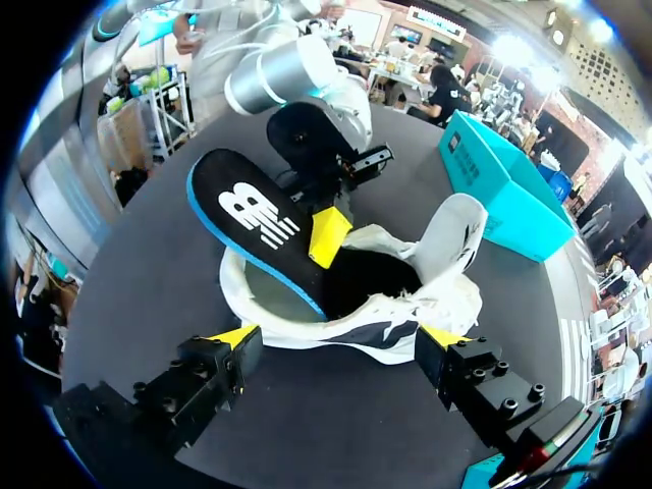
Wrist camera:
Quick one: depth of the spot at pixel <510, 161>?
About 20 inches
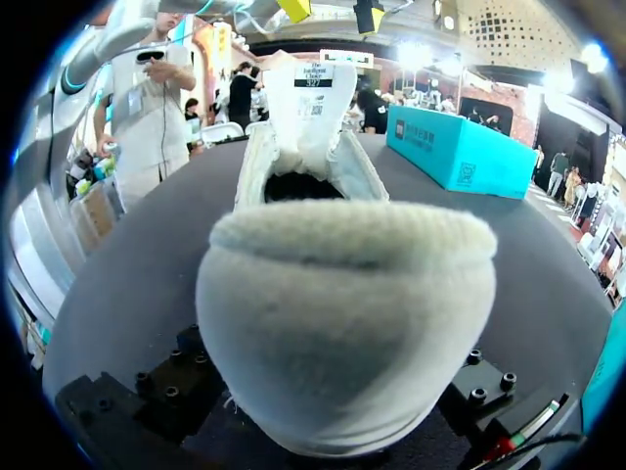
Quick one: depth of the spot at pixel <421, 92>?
About 129 inches
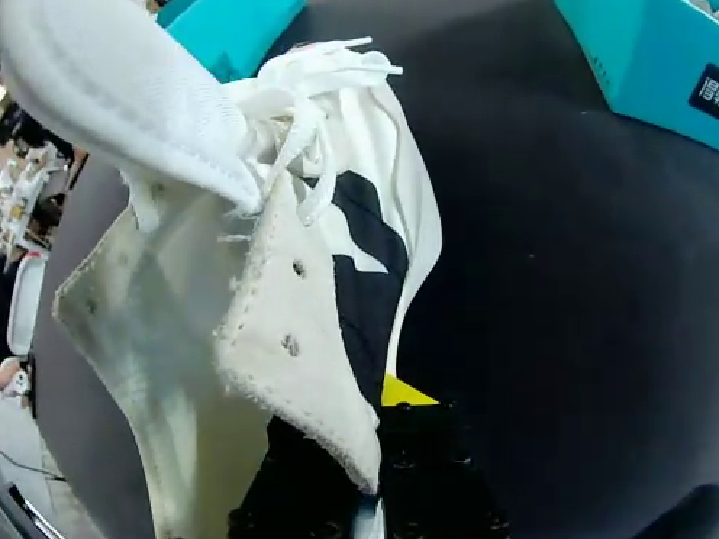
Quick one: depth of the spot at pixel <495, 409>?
About 6 inches
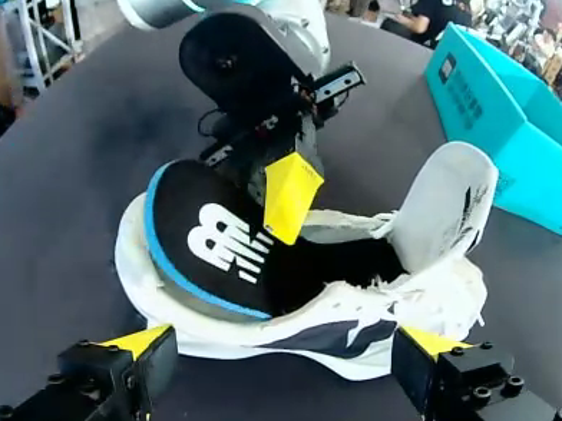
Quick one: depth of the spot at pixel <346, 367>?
About 8 inches
